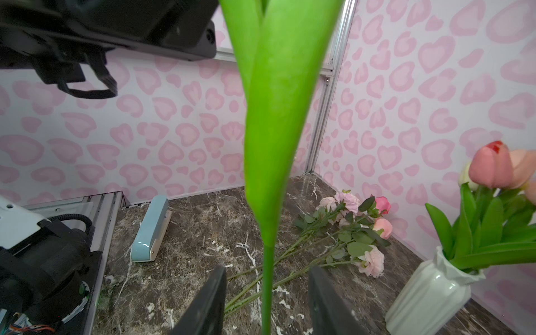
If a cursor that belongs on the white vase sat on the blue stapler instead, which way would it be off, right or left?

Left.

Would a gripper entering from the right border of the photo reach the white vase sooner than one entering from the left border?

Yes.

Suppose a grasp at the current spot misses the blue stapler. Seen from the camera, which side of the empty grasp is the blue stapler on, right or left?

Left.

